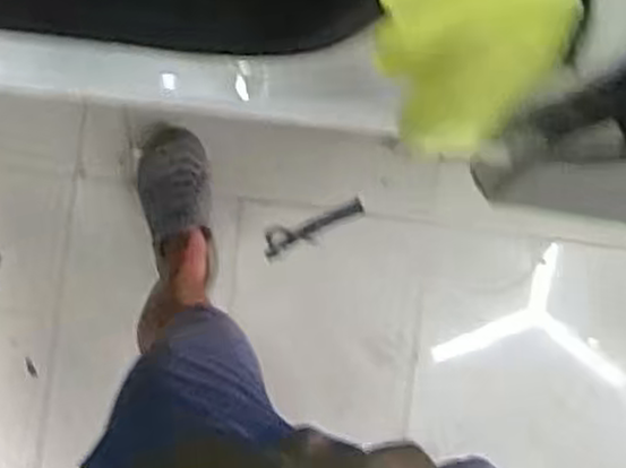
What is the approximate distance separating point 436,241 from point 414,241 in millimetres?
42

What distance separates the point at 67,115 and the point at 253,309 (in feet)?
1.507

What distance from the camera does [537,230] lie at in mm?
1511

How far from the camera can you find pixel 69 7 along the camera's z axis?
2.903 ft

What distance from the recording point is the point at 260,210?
1.469m

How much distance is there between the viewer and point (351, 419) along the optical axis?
150.0cm

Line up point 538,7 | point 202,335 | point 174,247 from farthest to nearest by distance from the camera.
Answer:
point 174,247 > point 202,335 > point 538,7

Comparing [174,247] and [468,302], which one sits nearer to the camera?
[174,247]

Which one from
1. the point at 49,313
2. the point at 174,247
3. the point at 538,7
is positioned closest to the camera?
the point at 538,7

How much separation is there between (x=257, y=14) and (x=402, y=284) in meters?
0.694

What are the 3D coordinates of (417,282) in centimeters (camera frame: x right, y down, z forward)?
(18.7, 8.7, 152.6)

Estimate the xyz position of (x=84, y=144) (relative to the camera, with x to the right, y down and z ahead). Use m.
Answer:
(-0.394, -0.155, 1.455)

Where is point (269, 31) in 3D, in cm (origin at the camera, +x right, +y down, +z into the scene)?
(-4.9, -23.2, 96.5)

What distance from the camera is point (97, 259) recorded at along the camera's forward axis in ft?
4.845

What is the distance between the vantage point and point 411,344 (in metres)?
1.507

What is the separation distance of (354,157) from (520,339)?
44.6 cm

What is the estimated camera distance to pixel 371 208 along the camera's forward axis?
1.485 meters

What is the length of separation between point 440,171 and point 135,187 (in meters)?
0.535

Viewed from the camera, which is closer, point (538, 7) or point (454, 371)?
point (538, 7)

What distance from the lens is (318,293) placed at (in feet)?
4.919

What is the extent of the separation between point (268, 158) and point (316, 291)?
248mm

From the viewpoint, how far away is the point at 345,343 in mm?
1506

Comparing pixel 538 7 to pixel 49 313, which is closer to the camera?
pixel 538 7
